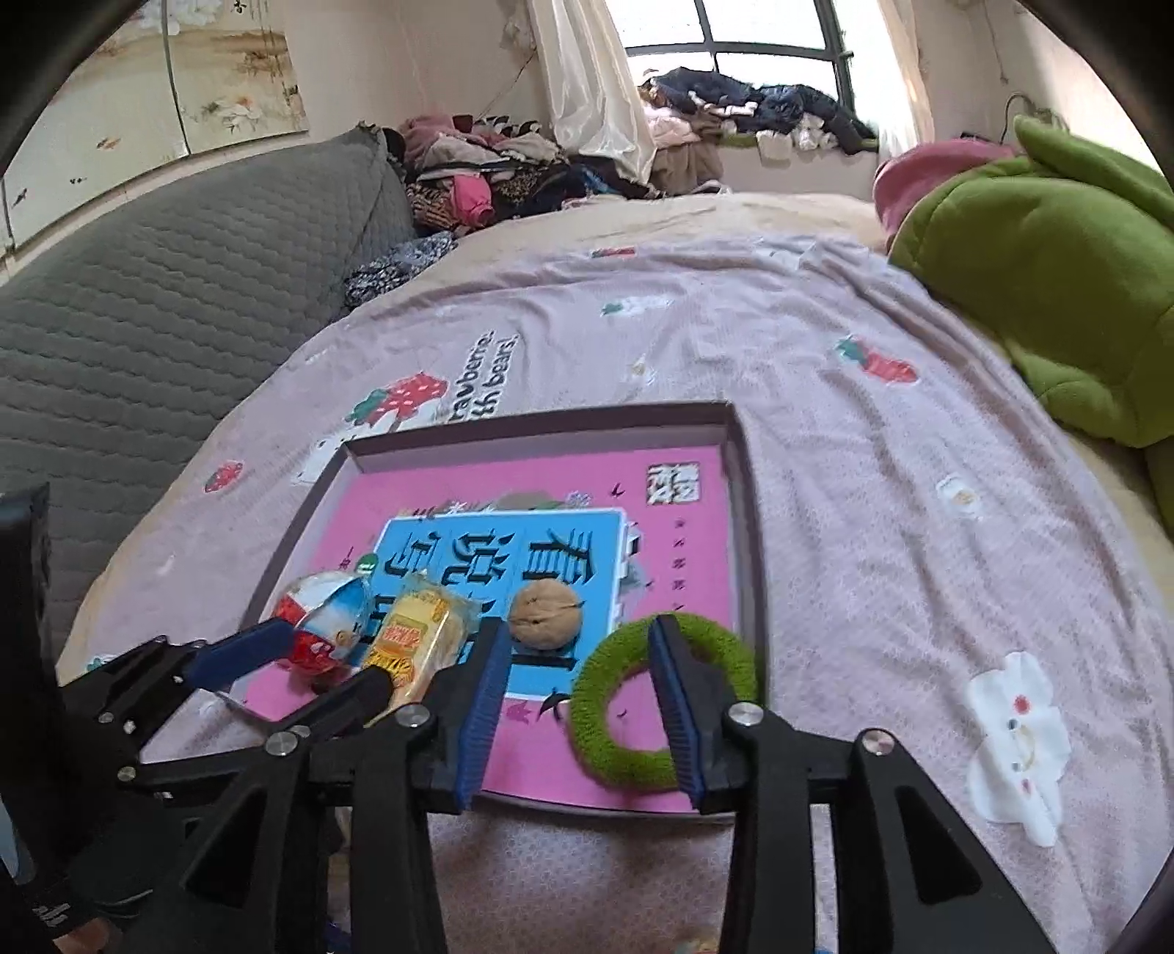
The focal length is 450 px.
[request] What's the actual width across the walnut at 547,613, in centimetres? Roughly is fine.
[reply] 3 cm.
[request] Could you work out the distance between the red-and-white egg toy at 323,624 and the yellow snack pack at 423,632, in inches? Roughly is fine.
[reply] 2 in.
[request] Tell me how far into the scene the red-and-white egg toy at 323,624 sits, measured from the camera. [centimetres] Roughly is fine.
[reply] 20 cm.
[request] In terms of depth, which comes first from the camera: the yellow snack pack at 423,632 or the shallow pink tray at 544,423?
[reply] The yellow snack pack.
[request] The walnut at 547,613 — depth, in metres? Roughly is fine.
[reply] 0.19 m.
